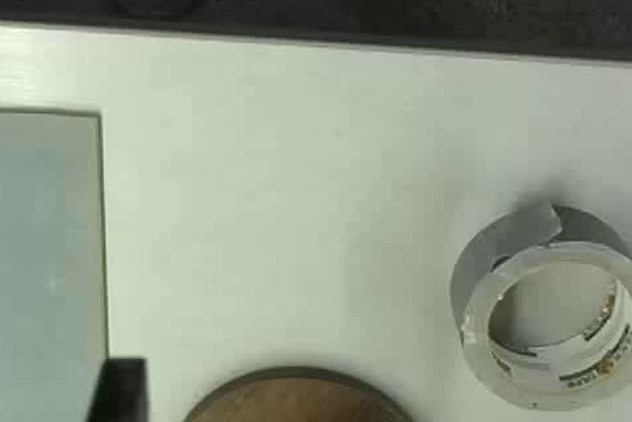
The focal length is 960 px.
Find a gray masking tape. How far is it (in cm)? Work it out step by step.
Location: (560, 374)
Endpoints: (486, 229), (614, 390)
Span in the image = sqrt((614 - 486)^2 + (390 - 229)^2) = 206 px
Real span ≈ 10.9 cm
Distance from the camera = focal length * real span / span in the image = 960 * 10.9 / 206 = 50.8 cm
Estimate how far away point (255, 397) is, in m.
0.59
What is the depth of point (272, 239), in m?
0.56
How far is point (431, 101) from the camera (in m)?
0.51
